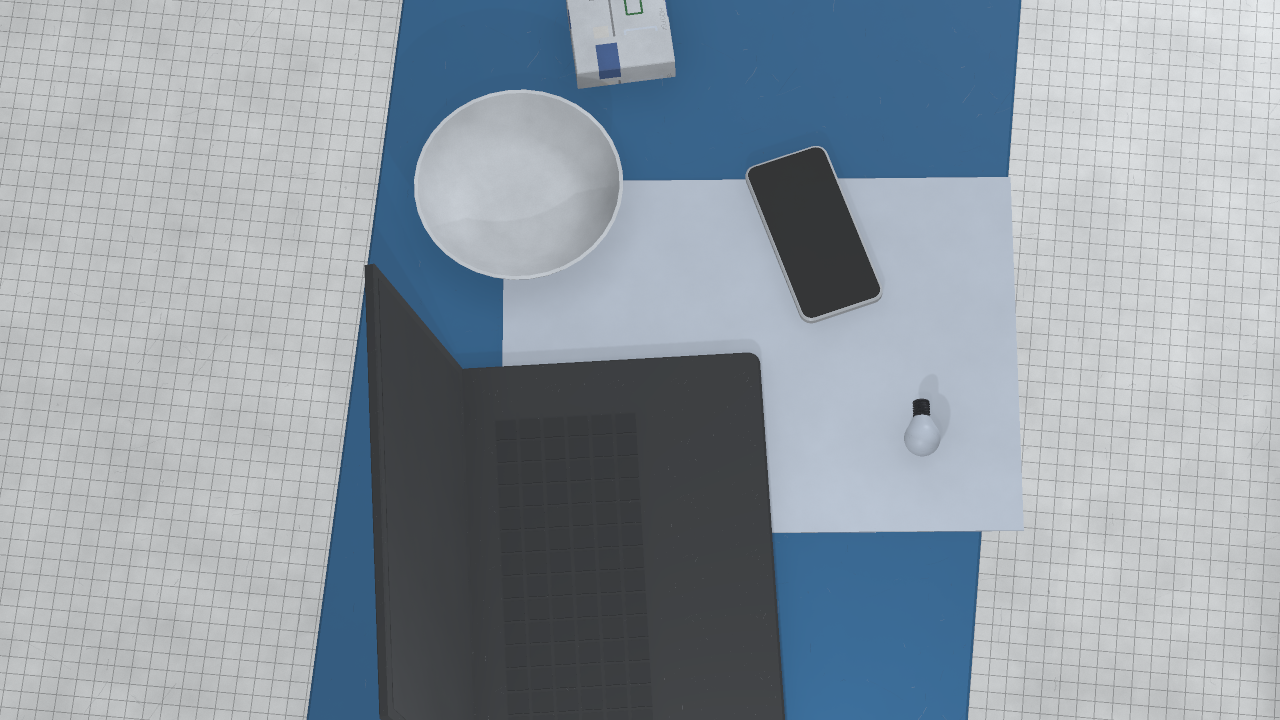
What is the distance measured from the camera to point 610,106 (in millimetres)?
3691

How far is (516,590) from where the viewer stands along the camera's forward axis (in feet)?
11.53

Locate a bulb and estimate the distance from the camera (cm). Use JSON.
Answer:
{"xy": [922, 430], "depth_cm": 354.3}

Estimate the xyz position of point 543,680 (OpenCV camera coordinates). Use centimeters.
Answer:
(-7.5, 24.8, 348.5)

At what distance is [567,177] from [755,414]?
0.26m

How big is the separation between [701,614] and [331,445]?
1.00 meters

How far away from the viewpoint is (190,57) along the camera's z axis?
15.100 feet

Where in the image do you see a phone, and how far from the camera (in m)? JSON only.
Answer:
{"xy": [813, 234], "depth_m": 3.632}

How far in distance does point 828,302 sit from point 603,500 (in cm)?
24.8

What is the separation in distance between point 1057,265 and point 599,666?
1.15 metres

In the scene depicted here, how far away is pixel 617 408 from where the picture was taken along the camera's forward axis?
3.57m

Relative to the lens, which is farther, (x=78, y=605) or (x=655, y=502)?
(x=78, y=605)

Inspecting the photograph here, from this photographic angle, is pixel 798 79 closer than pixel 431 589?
No

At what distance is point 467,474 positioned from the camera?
3.55 meters

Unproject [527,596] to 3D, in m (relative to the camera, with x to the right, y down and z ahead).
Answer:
(-0.088, 0.184, 3.513)

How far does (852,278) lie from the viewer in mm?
3617

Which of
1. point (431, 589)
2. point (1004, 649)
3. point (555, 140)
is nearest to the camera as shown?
point (431, 589)

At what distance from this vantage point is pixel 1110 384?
444.5 cm

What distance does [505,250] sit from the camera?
143.15 inches
